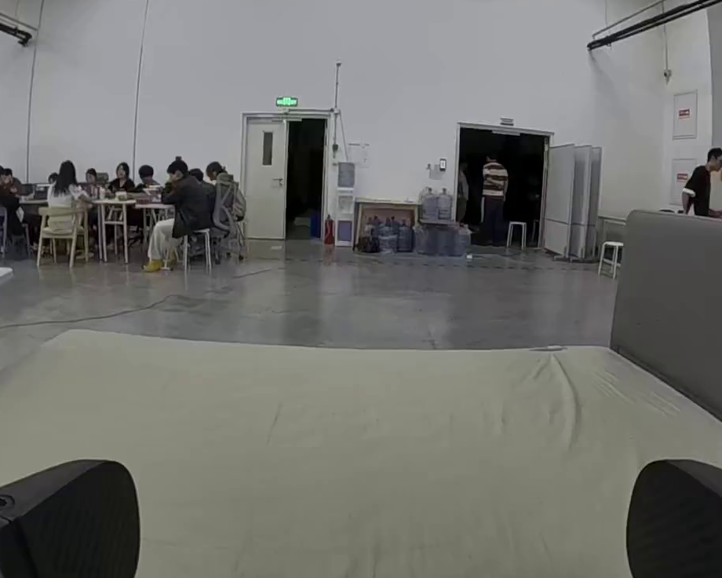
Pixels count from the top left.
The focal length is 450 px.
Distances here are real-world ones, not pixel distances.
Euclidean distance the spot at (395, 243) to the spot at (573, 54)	4.61 meters
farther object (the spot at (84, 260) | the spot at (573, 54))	The spot at (573, 54)
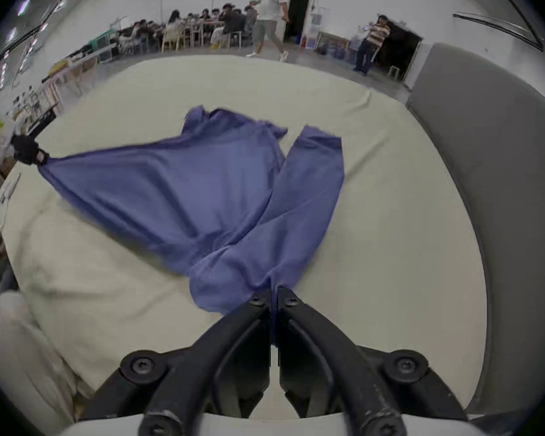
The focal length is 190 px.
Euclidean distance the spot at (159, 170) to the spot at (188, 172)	0.04 meters
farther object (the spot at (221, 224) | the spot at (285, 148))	The spot at (285, 148)
